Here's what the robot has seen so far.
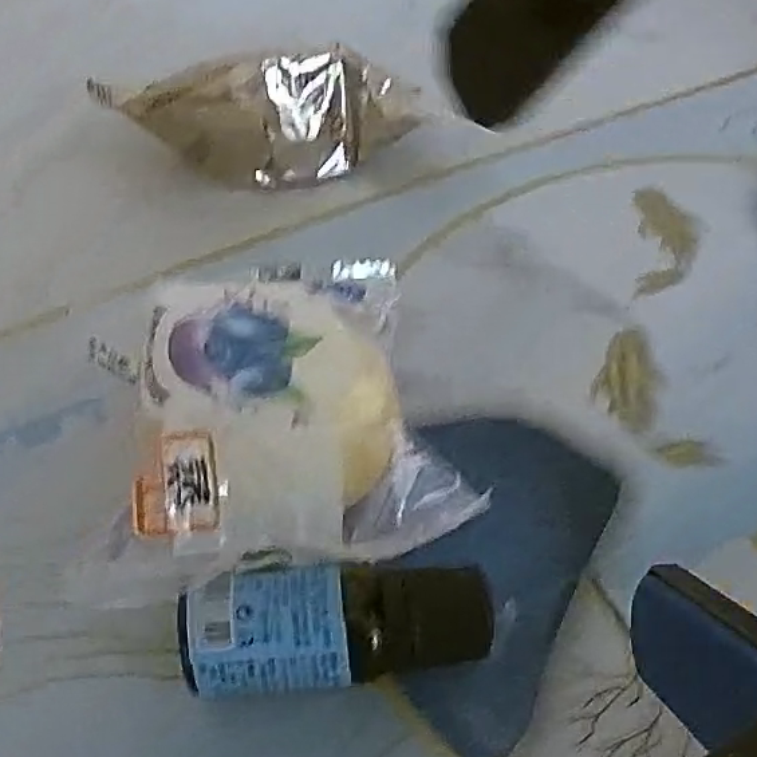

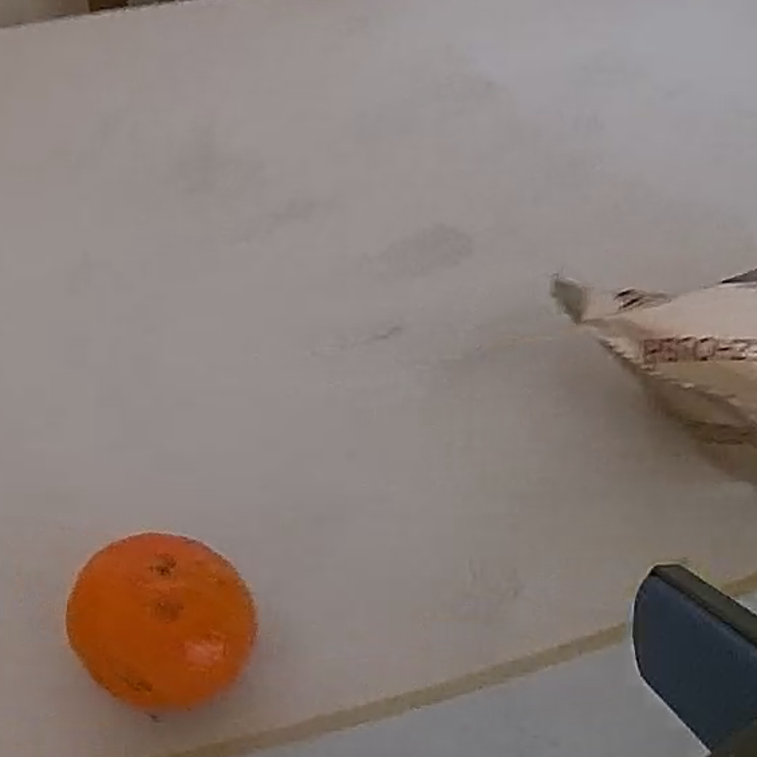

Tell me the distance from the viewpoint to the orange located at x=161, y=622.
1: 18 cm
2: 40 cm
1: 18 cm
